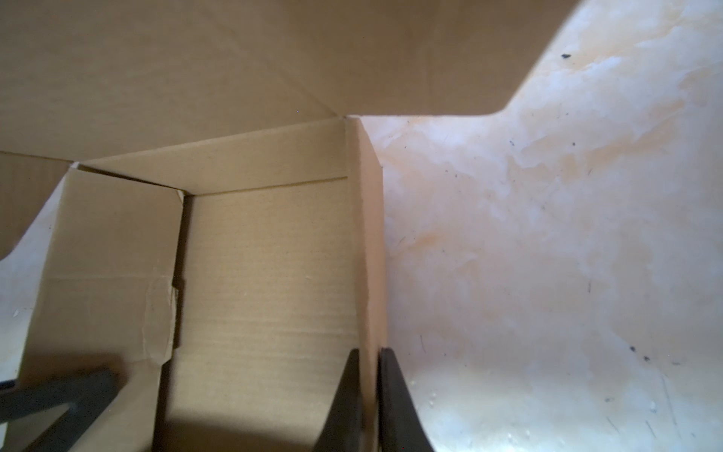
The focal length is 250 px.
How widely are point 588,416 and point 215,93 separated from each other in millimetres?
179

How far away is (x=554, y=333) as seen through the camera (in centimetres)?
11.8

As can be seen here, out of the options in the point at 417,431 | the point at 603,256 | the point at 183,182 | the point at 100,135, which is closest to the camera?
the point at 417,431

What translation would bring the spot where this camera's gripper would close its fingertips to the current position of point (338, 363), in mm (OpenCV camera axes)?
(-13, 15, 29)

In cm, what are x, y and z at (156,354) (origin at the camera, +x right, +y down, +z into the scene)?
(-11.8, 7.1, 14.2)

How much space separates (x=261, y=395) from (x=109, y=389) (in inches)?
2.89

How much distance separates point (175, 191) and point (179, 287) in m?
0.055

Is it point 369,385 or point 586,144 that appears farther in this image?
point 586,144

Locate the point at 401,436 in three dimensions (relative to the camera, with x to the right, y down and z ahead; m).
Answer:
(0.009, 0.049, 0.061)

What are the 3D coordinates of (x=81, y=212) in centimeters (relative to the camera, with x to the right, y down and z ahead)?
(-14.0, -0.4, 12.4)

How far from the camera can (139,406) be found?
0.138 meters

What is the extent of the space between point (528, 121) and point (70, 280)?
9.56 inches

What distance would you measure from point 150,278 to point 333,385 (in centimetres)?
11.6

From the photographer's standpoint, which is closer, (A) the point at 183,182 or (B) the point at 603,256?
(B) the point at 603,256

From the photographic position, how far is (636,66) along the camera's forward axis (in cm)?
12.8

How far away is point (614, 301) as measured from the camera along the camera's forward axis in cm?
11.4

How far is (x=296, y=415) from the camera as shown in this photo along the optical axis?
126 millimetres

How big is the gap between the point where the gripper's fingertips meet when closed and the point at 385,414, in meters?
0.028

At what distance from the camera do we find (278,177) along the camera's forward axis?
133 mm

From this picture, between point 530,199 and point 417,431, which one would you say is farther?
point 530,199

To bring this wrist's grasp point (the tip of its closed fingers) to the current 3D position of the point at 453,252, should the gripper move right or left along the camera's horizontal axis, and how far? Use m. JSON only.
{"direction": "right", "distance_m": 0.048}

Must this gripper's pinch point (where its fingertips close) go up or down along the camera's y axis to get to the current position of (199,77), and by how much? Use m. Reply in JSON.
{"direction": "up", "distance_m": 0.080}

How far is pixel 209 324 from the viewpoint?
14.5 cm

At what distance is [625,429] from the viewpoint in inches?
4.16

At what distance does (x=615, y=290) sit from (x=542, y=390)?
0.054 metres

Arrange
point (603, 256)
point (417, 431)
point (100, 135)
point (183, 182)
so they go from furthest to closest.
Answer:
point (183, 182), point (603, 256), point (100, 135), point (417, 431)

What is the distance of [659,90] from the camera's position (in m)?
0.124
